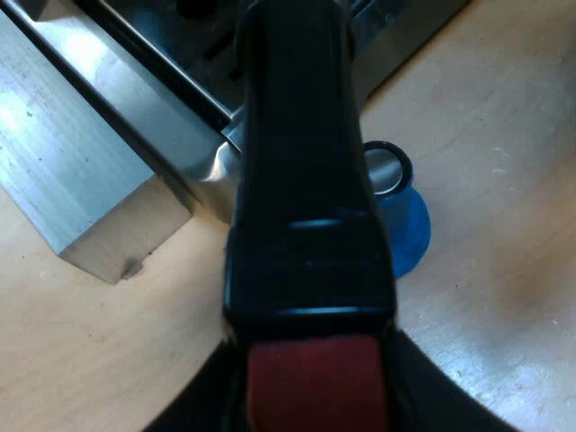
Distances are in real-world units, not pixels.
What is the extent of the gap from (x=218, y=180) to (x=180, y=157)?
0.019m

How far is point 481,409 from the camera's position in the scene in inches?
3.06

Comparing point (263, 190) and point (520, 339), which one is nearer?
point (263, 190)

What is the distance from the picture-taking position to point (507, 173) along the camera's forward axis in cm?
26.1

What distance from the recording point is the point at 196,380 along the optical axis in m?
0.089

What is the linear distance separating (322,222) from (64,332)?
0.216 meters

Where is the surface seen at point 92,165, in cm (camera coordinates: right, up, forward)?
(-8.6, 2.7, 23.2)

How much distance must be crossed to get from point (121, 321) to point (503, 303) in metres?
0.175

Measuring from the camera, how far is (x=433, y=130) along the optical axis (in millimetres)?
273

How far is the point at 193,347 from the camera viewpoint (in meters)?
0.253

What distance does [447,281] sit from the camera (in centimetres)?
24.7

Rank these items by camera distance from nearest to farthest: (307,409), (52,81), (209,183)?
(307,409)
(209,183)
(52,81)

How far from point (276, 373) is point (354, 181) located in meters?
0.034

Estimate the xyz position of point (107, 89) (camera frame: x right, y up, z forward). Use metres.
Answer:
(-0.083, 0.062, 0.243)

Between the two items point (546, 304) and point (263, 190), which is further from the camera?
point (546, 304)

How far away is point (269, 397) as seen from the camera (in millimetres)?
78

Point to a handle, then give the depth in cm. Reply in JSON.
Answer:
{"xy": [306, 207], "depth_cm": 8.9}

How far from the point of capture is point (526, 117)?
0.269 m
